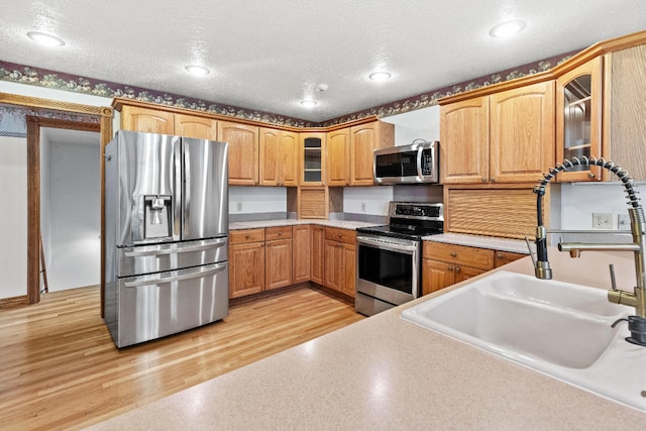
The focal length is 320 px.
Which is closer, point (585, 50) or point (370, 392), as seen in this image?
point (370, 392)

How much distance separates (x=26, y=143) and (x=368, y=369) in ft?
14.5

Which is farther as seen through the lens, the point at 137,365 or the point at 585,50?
the point at 137,365

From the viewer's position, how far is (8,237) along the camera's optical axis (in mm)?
3396

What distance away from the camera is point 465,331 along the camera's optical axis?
1.19m

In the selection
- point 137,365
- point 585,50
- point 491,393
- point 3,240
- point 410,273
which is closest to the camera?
point 491,393

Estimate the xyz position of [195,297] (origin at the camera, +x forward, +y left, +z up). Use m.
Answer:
(2.85, 1.13, -0.72)

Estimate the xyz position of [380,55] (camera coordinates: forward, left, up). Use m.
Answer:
(2.55, -0.45, 1.27)

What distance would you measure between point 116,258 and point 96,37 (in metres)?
1.63

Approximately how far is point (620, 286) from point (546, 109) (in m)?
1.56

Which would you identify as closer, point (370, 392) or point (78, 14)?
point (370, 392)

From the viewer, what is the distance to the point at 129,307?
8.32 ft

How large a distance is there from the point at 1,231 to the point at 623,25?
18.6ft

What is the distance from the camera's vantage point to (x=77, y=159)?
5.39 meters

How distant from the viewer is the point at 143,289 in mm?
2590

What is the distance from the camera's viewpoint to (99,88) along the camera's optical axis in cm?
312

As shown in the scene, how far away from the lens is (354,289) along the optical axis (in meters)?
3.51

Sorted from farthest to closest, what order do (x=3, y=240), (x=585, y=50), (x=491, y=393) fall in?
(x=3, y=240)
(x=585, y=50)
(x=491, y=393)

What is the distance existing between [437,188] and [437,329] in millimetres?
2600

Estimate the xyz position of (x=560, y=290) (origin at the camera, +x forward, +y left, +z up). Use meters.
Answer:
(1.22, -0.90, -0.28)

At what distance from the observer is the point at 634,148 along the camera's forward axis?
1.79 m

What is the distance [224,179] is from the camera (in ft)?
9.90

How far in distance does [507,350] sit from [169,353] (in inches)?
98.9
